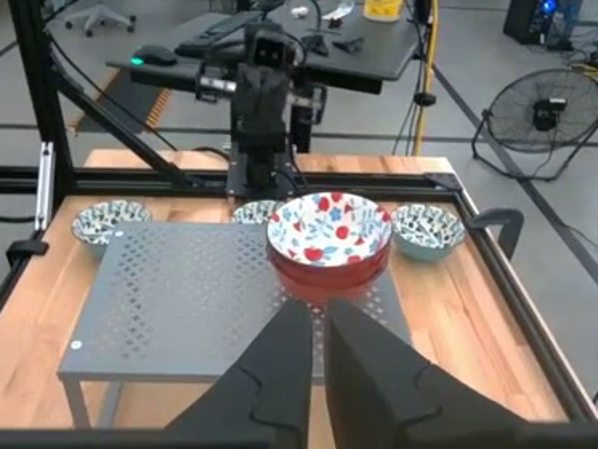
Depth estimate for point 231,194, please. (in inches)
Approx. 36.8 in
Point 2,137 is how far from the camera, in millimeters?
Approx. 2885 mm
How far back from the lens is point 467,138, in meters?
Approx. 3.260 m
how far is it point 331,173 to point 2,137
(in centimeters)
Approx. 259.1 cm
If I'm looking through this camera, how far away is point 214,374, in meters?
Approx. 0.446 m
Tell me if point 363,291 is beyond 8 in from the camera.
Yes
